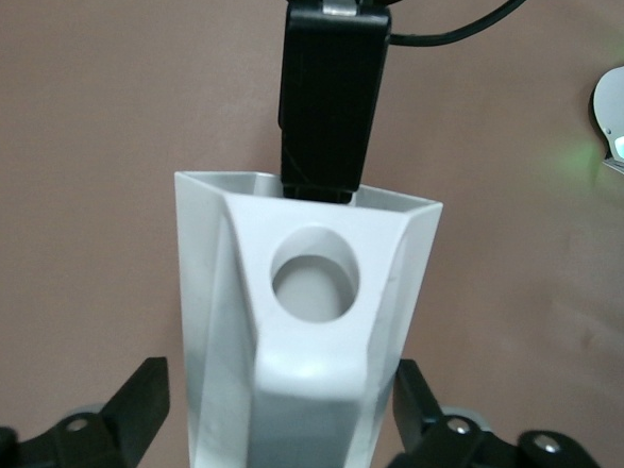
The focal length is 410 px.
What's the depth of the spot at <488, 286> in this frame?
58.9 centimetres.
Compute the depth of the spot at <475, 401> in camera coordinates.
56.4 centimetres.
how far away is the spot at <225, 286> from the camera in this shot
11.2 centimetres.
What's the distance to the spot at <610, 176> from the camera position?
65.6 centimetres.
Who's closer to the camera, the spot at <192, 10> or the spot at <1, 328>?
The spot at <1, 328>.
